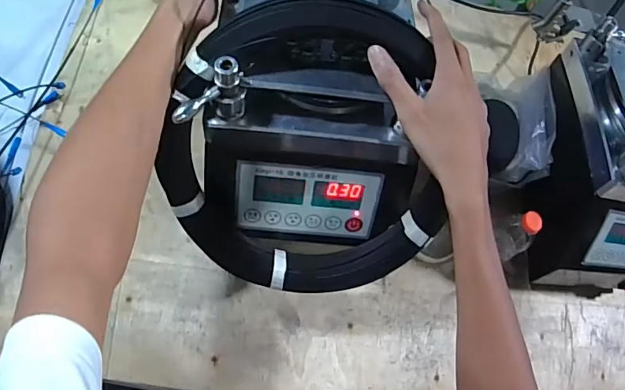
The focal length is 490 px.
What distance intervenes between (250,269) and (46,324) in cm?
29.2

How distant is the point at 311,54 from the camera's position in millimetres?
434

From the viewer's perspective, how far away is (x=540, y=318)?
0.651 meters

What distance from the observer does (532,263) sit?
65.1cm

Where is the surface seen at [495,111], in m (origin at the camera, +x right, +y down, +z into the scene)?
(0.278, -0.126, 0.689)

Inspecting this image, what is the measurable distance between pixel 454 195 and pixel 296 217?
0.659 feet

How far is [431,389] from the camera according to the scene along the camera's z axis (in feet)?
1.953

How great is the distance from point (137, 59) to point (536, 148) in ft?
1.591

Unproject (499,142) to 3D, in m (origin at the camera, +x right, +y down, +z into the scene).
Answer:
(0.277, -0.079, 0.678)

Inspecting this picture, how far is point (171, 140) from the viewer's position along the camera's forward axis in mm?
445

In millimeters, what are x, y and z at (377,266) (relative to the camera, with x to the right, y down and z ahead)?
(69, 74, 500)

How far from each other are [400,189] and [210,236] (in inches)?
8.40

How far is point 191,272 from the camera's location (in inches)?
23.89

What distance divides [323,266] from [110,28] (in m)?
0.573

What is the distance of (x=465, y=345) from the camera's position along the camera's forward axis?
1.220 ft

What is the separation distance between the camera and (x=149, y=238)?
61.5 cm

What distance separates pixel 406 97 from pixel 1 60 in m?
0.734

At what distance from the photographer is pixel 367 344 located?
1.998 feet
